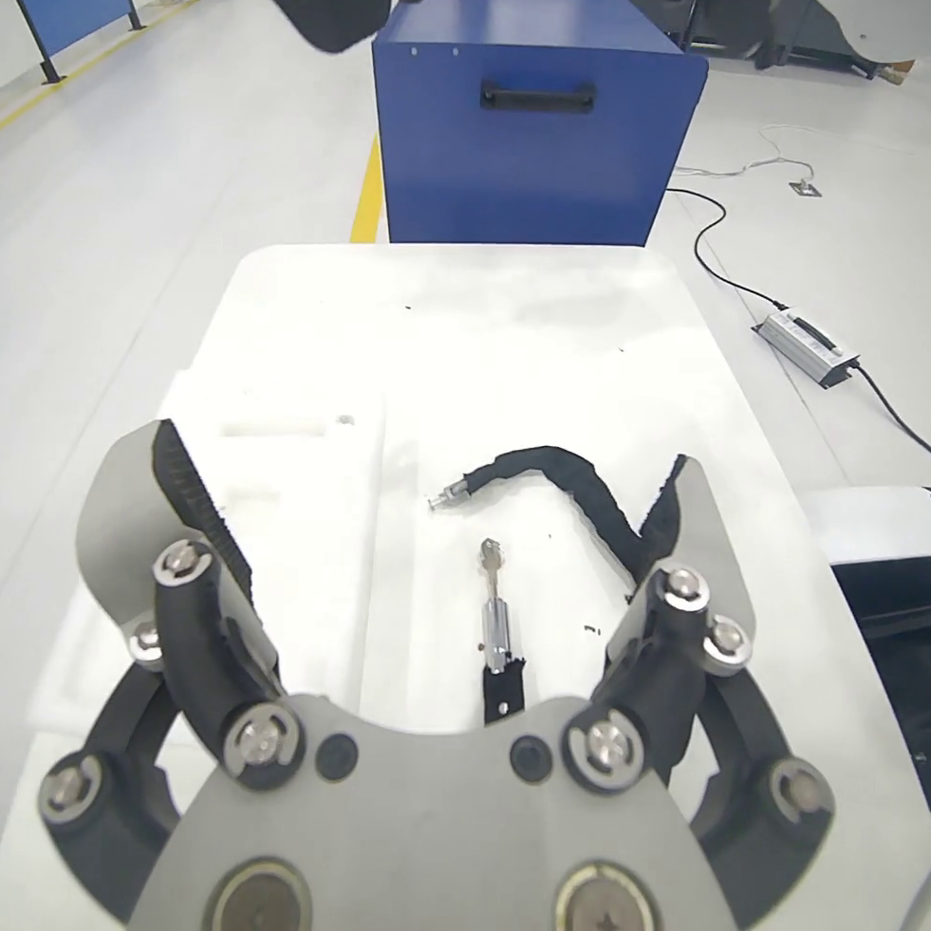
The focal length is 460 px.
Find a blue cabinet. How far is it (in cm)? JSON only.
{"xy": [522, 119], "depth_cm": 56.9}
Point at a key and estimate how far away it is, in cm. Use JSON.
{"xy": [490, 563], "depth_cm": 36.1}
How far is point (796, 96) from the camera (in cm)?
274.9
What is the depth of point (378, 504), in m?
0.398
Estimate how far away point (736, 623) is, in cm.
7.9
